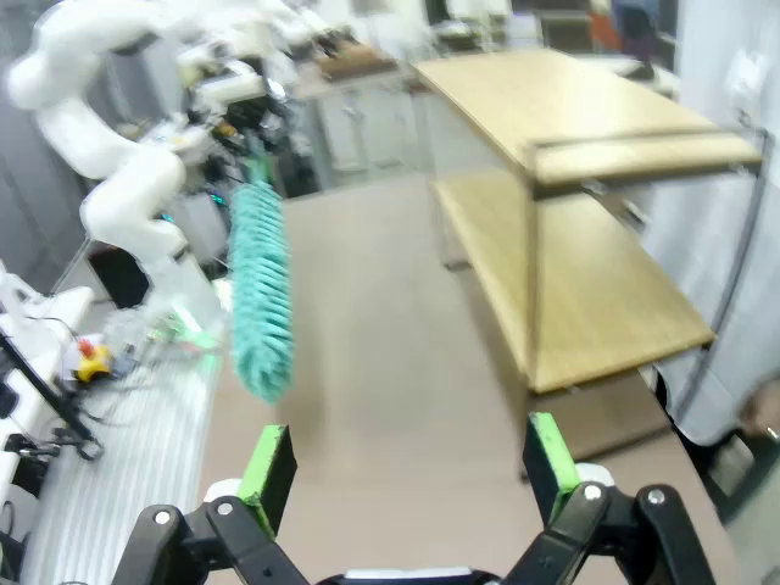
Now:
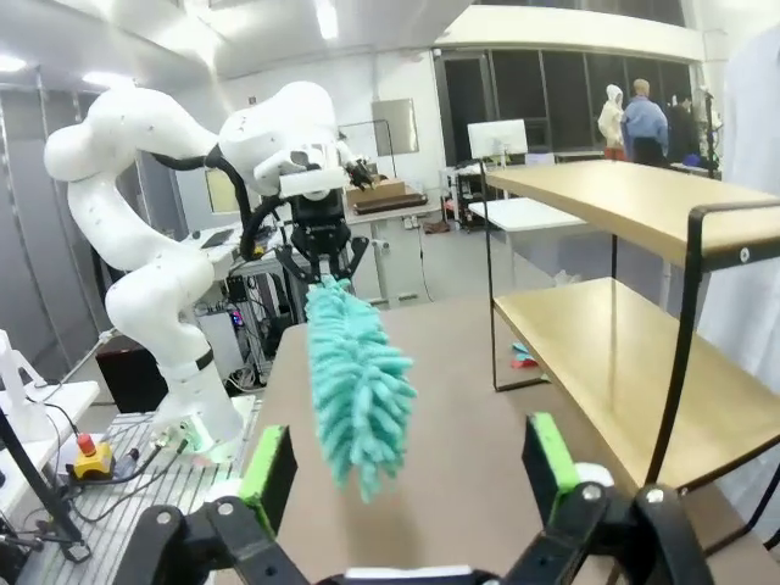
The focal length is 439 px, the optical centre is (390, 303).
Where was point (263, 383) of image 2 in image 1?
hidden
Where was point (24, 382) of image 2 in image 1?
[24, 301]
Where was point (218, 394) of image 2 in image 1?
[197, 283]
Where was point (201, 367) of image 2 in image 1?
[178, 261]
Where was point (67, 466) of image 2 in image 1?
[72, 371]
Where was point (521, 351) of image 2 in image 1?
hidden
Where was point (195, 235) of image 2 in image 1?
[168, 119]
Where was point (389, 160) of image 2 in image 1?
[364, 22]
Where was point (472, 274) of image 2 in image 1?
[453, 135]
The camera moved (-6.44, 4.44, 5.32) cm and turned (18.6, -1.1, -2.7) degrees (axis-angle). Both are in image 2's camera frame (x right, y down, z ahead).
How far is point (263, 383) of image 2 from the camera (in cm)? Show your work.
Same point in image 1: hidden, so can't triangulate
Depth by eye: about 241.3 cm
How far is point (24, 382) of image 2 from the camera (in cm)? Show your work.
Same point in image 1: (24, 301)
Lens distortion: too large to triangulate
Depth by eye: about 88.3 cm
